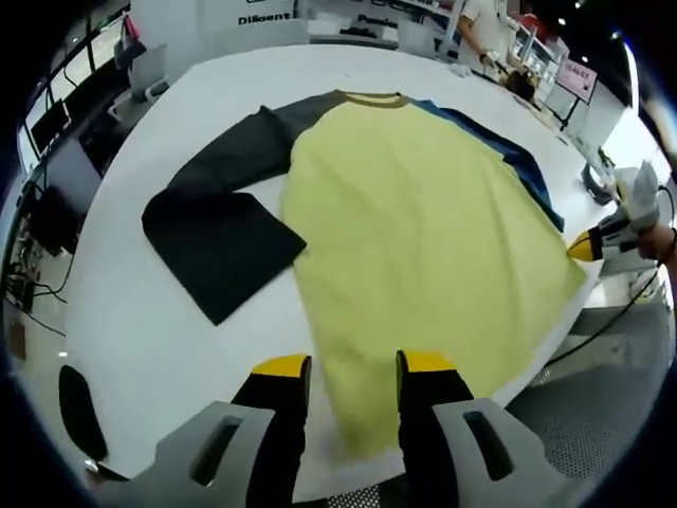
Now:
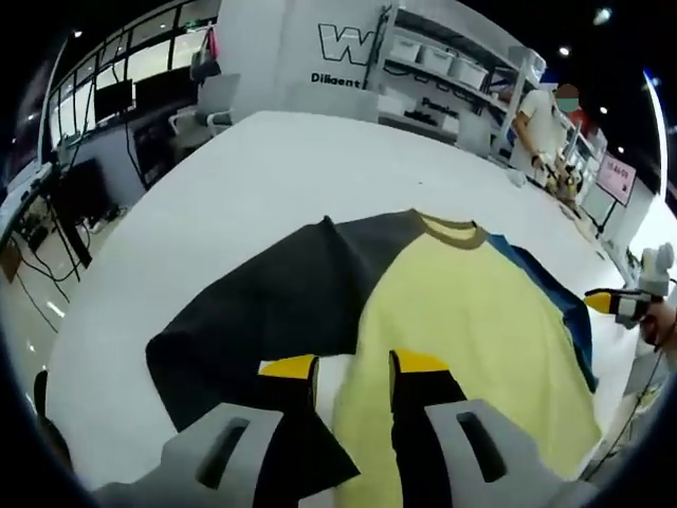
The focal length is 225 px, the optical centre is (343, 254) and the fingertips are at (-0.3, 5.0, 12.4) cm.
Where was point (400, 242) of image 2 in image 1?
[324, 109]
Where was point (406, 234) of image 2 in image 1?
[330, 104]
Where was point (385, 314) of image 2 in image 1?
[314, 150]
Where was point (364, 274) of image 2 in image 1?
[293, 129]
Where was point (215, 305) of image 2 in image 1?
[185, 174]
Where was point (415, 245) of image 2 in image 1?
[337, 108]
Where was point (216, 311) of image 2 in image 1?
[187, 176]
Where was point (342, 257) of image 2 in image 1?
[276, 125]
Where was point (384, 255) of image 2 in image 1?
[310, 117]
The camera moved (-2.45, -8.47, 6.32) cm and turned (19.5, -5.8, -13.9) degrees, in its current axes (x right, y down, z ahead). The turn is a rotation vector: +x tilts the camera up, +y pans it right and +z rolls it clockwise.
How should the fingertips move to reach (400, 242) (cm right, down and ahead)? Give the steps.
Same point in image 1: (324, 109)
Lens distortion: too large to triangulate
Depth ≈ 25.0 cm
Right of the camera = (x - centre x) * depth / focal length = (400 - 343) * 25.0 / 225 = 6.3 cm
Down from the camera = (y - centre y) * depth / focal length = (242 - 254) * 25.0 / 225 = -1.3 cm
Offset = (right, down, depth) - fingertips = (6.3, -1.3, 25.0) - (-0.3, 5.0, 12.4) = (6.6, -6.3, 12.6) cm
If I closed now, would that point be between the fingertips? no
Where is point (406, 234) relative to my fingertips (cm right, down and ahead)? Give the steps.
Same point in image 1: (330, 104)
Lens distortion: too large to triangulate
Depth ≈ 26.5 cm
Right of the camera ≈ 7.6 cm
Down from the camera ≈ -2.4 cm
Offset = (right, down, depth) - fingertips = (7.6, -2.4, 26.5) - (-0.3, 5.0, 12.4) = (7.9, -7.4, 14.1) cm
If I closed now, would that point be between the fingertips? no
